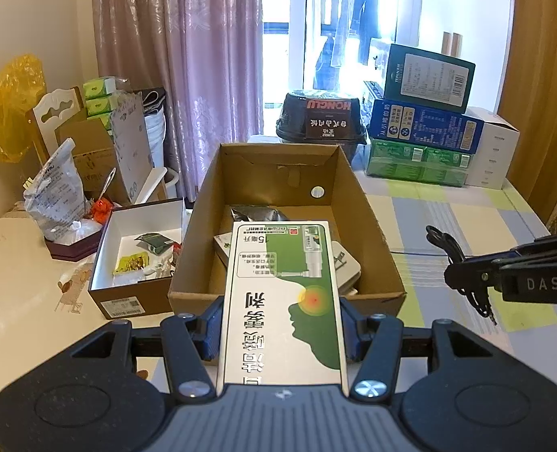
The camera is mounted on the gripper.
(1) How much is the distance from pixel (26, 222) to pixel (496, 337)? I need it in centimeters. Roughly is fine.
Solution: 156cm.
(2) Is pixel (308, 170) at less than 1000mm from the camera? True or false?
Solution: True.
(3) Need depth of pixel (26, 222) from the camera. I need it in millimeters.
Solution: 968mm.
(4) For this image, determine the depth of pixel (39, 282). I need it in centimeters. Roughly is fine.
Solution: 73cm.
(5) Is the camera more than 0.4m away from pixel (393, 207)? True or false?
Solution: True.
